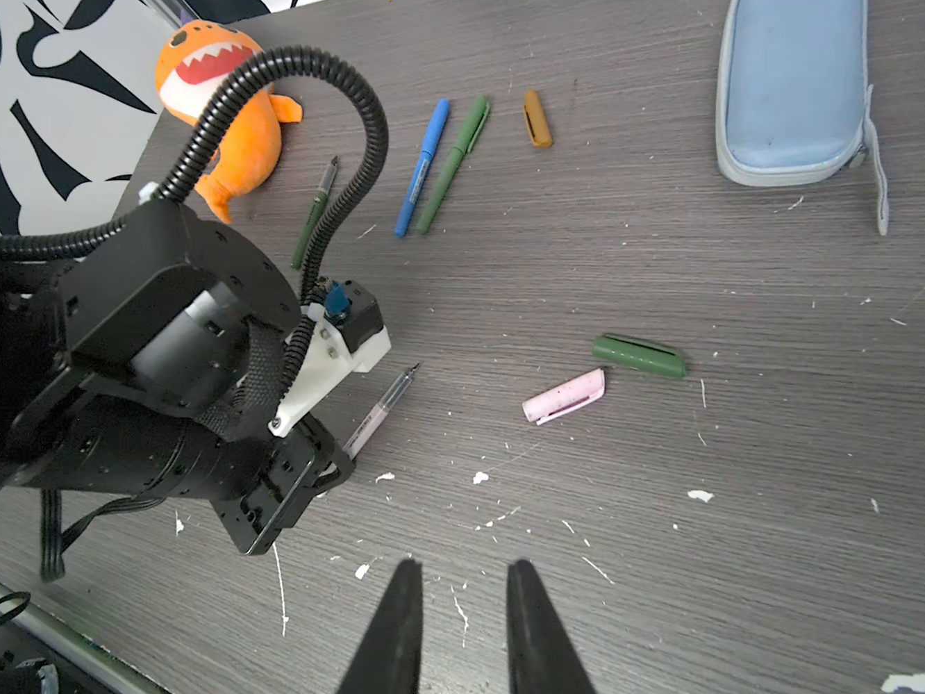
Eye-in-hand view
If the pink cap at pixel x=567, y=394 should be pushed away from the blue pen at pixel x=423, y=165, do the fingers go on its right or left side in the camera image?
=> Left.
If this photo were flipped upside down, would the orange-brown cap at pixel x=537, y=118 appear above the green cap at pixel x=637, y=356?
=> No.
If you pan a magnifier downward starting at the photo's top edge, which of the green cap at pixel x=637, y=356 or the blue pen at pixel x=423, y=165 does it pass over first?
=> The blue pen.
